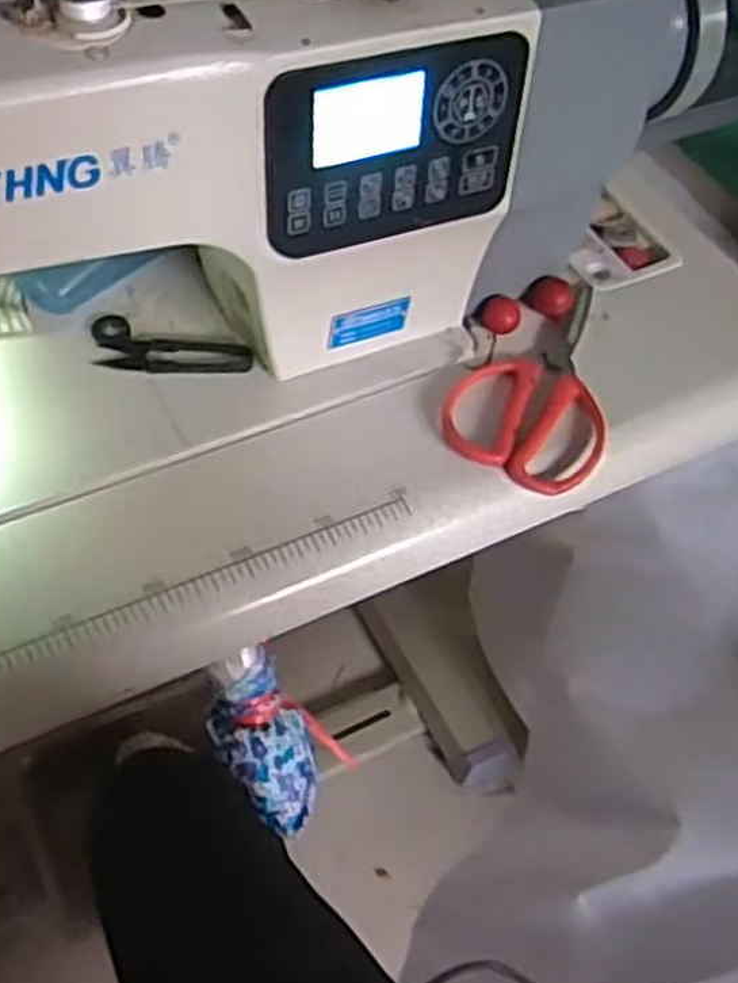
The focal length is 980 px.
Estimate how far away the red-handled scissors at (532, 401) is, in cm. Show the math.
Edges: (543, 278), (543, 498)
Physical size parallel to the image plane ≈ 14.4 cm
Apparent size = 498 - 278 = 220 px
Depth = focal length × physical size / apparent size = 980 × 14.4 / 220 = 64.1 cm
